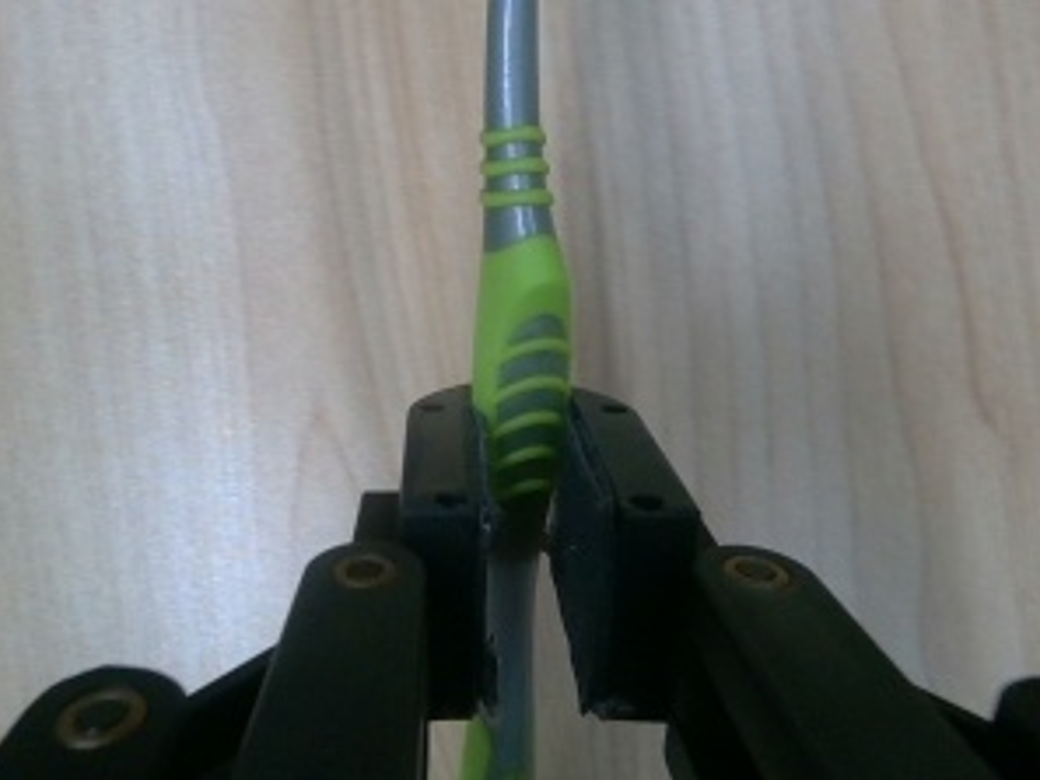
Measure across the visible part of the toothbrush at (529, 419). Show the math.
True size ≈ 1.0 cm
Opposite edges: (481, 418), (565, 421)
Size in the image = √((565 - 481)² + (421 - 418)²) = 84 px
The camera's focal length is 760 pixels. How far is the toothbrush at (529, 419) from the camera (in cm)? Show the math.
Depth = focal length · true size / size in the image = 760 · 1.0 / 84 = 9.0 cm
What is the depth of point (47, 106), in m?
0.15
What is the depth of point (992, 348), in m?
0.15
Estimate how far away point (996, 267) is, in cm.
14.7
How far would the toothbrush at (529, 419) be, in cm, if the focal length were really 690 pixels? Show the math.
Depth = focal length · true size / size in the image = 690 · 1.0 / 84 = 8.2 cm
